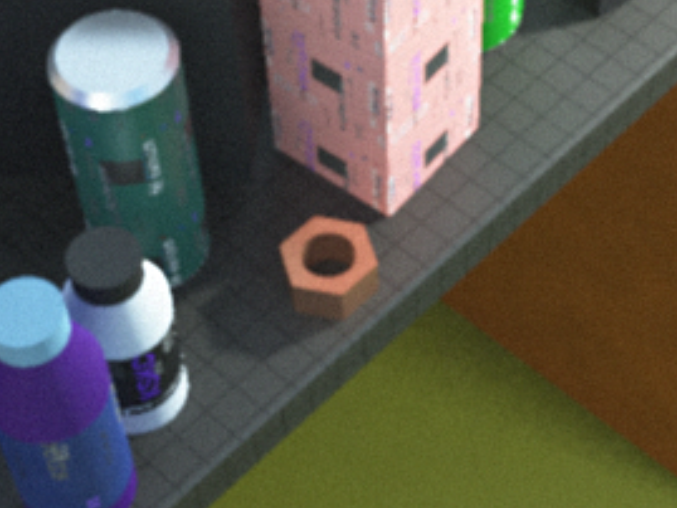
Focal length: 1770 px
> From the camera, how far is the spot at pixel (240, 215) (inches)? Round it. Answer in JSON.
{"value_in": 32}
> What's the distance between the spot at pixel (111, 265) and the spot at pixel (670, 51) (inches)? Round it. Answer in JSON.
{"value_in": 13}
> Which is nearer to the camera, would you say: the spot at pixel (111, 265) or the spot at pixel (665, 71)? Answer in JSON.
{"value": "spot at pixel (111, 265)"}
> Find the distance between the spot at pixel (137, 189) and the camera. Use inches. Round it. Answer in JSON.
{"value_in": 29}
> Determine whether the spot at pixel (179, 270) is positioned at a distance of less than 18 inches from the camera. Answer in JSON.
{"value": false}
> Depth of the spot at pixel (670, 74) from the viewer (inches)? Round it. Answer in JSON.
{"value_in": 35}
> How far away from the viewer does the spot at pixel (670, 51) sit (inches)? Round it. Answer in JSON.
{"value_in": 34}
